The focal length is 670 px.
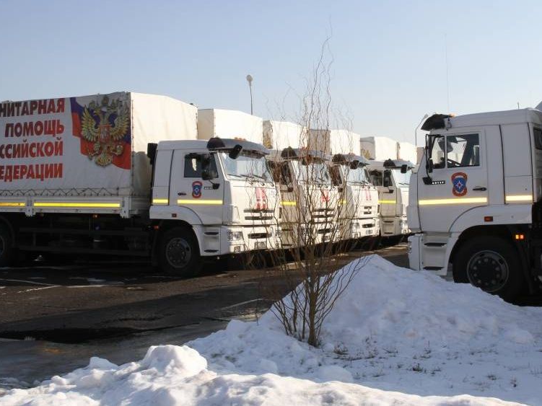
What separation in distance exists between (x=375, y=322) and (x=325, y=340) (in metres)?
0.65

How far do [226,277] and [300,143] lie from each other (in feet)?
24.4

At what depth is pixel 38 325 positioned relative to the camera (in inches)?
356

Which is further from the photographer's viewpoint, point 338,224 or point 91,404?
point 338,224

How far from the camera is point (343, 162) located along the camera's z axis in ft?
28.1

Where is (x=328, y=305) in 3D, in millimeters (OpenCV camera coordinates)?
(679, 1204, 7845)

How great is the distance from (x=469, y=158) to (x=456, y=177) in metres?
0.36

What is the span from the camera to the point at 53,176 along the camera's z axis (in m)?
15.5

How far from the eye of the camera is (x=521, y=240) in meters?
9.68

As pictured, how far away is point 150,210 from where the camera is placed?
1410 centimetres

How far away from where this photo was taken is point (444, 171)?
1024cm

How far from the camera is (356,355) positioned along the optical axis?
264 inches

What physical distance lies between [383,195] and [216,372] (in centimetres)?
1520

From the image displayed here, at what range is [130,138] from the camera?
14272 millimetres

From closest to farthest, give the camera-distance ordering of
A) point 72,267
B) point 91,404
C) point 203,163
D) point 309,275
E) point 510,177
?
point 91,404, point 309,275, point 510,177, point 203,163, point 72,267

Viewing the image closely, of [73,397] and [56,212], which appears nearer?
[73,397]

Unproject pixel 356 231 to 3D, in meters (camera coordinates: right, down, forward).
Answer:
(2.18, 0.73, 16.88)

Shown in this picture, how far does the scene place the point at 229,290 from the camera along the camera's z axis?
12051mm

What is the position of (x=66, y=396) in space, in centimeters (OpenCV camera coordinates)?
(-152, 144, 505)

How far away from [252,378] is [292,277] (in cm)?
240

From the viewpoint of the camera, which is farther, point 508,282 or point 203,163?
point 203,163

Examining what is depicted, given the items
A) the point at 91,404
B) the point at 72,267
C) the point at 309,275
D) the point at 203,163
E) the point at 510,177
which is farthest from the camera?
the point at 72,267

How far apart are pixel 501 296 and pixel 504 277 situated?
28cm
